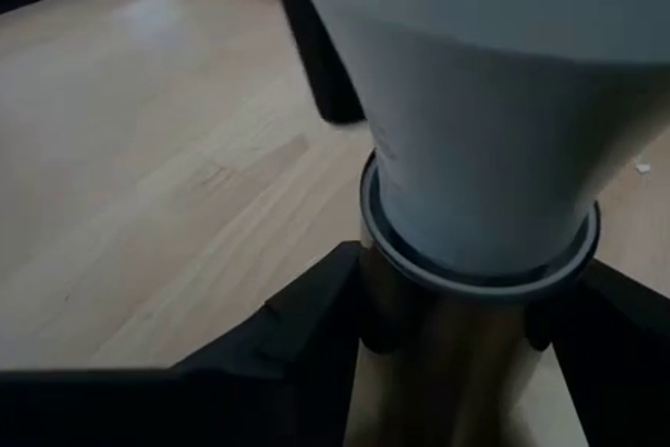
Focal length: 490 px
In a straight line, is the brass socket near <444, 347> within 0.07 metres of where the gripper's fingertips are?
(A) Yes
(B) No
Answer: A
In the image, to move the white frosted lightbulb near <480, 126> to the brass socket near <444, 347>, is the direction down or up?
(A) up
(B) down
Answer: B
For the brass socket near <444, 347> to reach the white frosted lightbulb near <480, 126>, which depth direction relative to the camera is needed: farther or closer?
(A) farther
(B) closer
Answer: B
